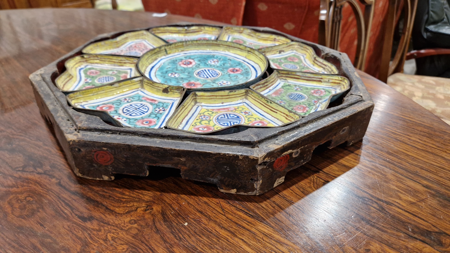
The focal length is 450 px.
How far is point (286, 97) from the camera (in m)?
0.544
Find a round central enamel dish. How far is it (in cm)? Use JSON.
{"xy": [204, 65], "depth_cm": 62.9}
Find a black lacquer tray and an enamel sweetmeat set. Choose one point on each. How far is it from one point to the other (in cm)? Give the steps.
Black lacquer tray: pixel (194, 150), depth ≈ 42.3 cm
Enamel sweetmeat set: pixel (200, 105), depth ≈ 53.3 cm
Difference in the image plane ≈ 4.7 cm
Depth difference = 53.3 − 42.3 = 11.0 cm
Distance = √(difference in the image plane² + depth difference²) = √(4.7² + 11.0²) = 12.0 cm
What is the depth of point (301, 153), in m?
0.453
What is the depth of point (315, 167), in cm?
48.9
